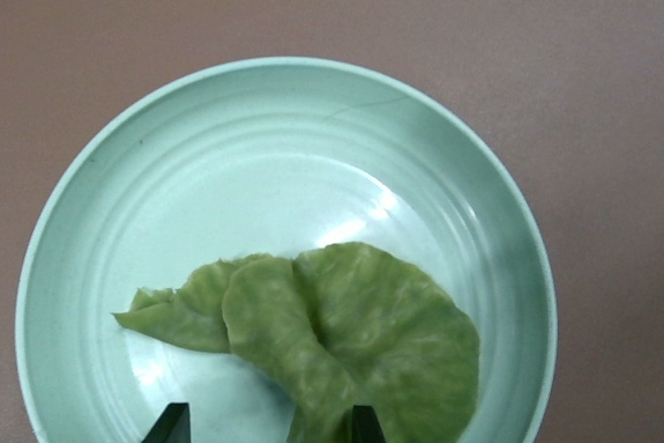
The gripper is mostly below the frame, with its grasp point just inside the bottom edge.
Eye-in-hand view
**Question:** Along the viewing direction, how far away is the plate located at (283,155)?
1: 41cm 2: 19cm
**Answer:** 2: 19cm

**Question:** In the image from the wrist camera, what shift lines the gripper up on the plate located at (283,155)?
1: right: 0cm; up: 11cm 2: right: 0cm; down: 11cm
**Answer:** 1: right: 0cm; up: 11cm

